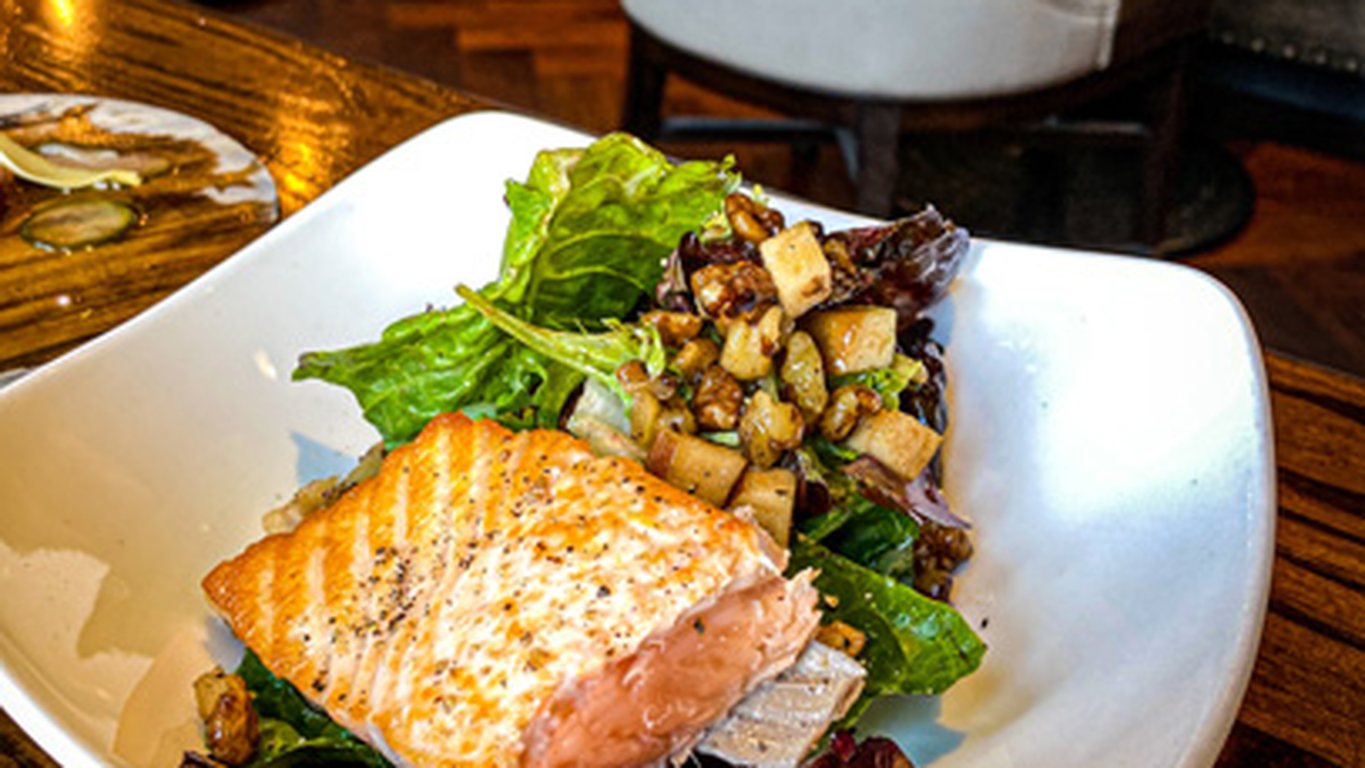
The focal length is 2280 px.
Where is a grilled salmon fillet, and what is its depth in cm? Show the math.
Pixel: (521, 615)
Edges: (206, 588), (809, 635)
Size in the image = sqrt((809 - 206)^2 + (635 - 588)^2) = 605 px
Actual size ≈ 11.2 cm
Distance from the camera = focal length * actual size / size in the image = 2280 * 11.2 / 605 = 42.2 cm
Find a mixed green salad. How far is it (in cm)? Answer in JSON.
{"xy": [719, 424], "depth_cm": 48.4}
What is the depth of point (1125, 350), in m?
0.499
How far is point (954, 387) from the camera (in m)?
0.522
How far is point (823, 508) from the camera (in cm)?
47.4
